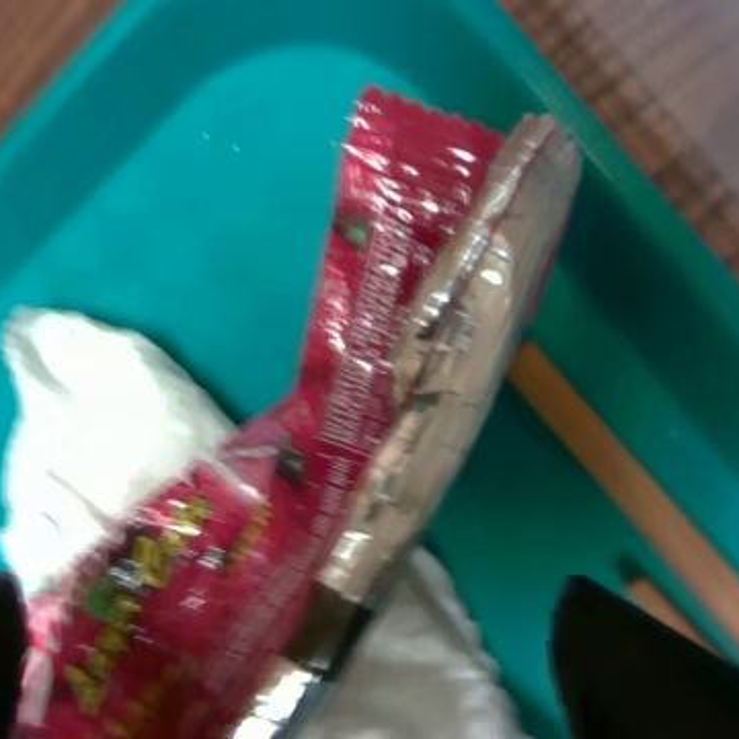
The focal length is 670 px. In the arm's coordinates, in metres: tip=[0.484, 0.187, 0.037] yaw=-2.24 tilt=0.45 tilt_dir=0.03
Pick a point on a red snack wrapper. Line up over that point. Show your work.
Red snack wrapper: at (165, 625)
Spot straight below the gripper: (284, 611)
Gap right in the image ≈ -0.022 m
Gap up in the image ≈ -0.009 m
Image right, in the arm's axes = (cos(yaw), sin(yaw)) = (cos(-2.24), sin(-2.24)) = (-0.620, -0.784)
Image up, in the arm's axes = (-sin(yaw), cos(yaw)) = (0.784, -0.620)
Move = gap right * image right + gap up * image up = -0.022 * (-0.620, -0.784) + (-0.009) * (0.784, -0.620) = (0.007, 0.023) m
Target = tip + move = (0.484, 0.187) + (0.007, 0.023) = (0.491, 0.210) m
Distance to move = sqrt(0.007^2 + 0.023^2) = 0.024 m
Already lined up (within 0.02 m)? 0.024 >= 0.02, so no
